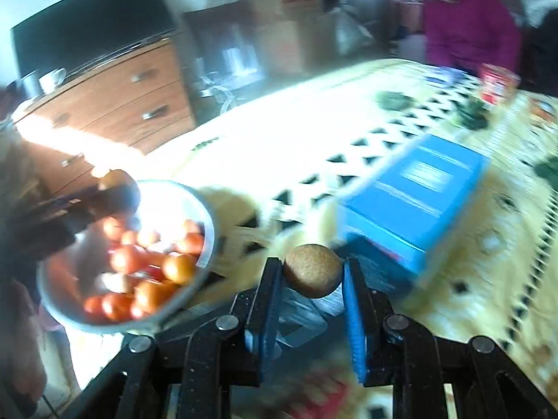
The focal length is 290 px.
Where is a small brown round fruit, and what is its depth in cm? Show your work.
Pixel: (312, 272)
Endpoints: (312, 244), (312, 298)
Apparent span = 298 - 244 = 54 px
Real span: about 2.3 cm
Distance from the camera = focal length * real span / apparent span = 290 * 2.3 / 54 = 12.4 cm
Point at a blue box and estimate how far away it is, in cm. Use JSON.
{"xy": [410, 202], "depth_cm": 23.0}
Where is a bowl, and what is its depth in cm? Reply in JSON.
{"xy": [163, 184], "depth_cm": 42.2}
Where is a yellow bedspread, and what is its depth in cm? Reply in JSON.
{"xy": [546, 277], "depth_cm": 28.2}
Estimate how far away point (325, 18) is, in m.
1.550
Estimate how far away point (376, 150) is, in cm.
55.5
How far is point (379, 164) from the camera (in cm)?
51.7
